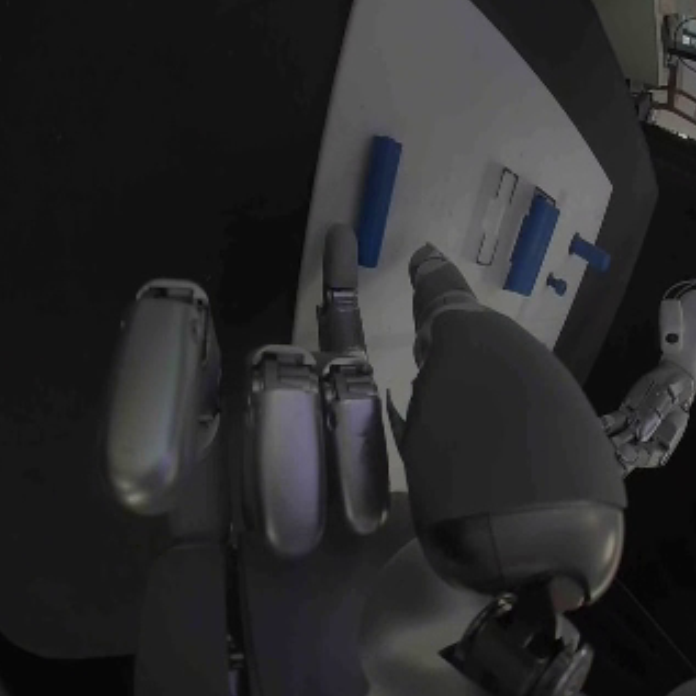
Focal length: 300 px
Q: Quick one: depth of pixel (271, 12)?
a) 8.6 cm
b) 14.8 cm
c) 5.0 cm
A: a)
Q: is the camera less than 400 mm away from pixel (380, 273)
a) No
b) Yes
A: b)
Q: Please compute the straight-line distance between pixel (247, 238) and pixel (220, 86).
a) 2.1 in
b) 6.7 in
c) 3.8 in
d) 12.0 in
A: a)
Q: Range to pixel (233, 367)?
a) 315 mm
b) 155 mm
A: b)
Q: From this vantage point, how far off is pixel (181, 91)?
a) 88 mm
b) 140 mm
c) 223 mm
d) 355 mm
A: a)
